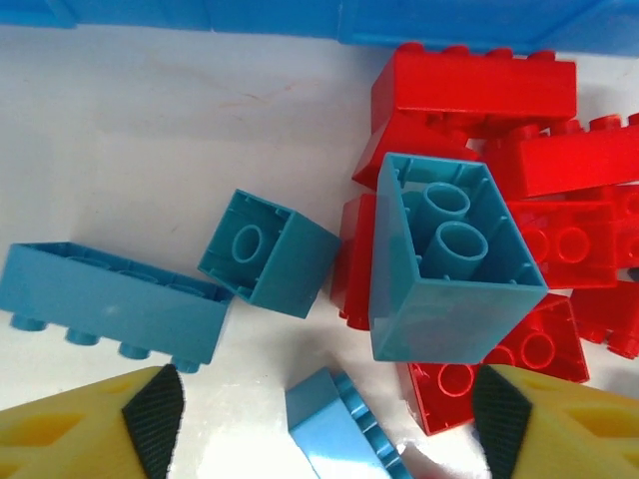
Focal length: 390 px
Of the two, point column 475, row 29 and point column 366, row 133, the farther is point column 366, row 133.
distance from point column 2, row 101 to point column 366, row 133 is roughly 13.3cm
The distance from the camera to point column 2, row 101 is 13.9cm.
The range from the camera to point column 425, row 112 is 12.6cm.
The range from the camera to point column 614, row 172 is 13.5cm.
